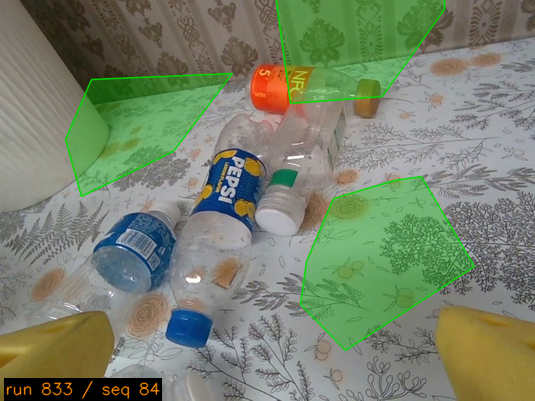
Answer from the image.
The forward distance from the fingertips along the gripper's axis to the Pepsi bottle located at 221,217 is 16.2 cm.
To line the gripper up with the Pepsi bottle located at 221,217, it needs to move 3.9 cm left.
